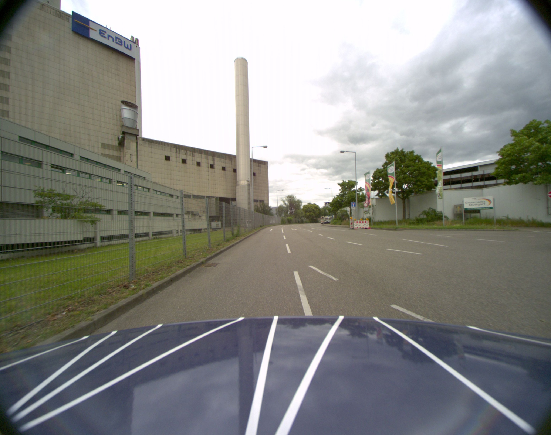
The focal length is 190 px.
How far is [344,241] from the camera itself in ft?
41.3

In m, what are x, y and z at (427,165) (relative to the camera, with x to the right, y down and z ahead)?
(19.18, -6.90, 24.58)

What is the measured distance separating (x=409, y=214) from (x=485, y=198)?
11.3 metres

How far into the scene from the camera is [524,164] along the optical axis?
56.9 ft

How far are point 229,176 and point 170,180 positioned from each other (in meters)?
21.7

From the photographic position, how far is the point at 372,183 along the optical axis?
1235 inches

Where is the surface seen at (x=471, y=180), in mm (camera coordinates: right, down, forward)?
(70857, -14330, 70332)

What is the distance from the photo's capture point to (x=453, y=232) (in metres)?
15.7

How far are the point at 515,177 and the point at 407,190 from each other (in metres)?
9.55

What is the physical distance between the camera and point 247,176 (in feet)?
242

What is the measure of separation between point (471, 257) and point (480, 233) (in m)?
11.1

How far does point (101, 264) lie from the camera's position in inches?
265

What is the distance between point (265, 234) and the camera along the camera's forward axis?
21253 mm

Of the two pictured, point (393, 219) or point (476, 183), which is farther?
point (476, 183)

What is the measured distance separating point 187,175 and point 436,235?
6875 cm

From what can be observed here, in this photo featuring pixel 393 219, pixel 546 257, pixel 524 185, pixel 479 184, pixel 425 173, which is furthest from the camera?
pixel 479 184

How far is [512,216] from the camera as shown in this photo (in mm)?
20569

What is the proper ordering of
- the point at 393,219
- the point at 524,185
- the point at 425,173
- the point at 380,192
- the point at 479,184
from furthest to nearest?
the point at 479,184 > the point at 380,192 > the point at 393,219 > the point at 425,173 > the point at 524,185

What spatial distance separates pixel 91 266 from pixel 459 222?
99.3 ft

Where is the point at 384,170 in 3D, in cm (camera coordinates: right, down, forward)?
(1598, -731, 2868)

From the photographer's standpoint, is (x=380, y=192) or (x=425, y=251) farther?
(x=380, y=192)

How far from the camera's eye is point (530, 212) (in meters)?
18.8

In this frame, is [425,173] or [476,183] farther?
[476,183]
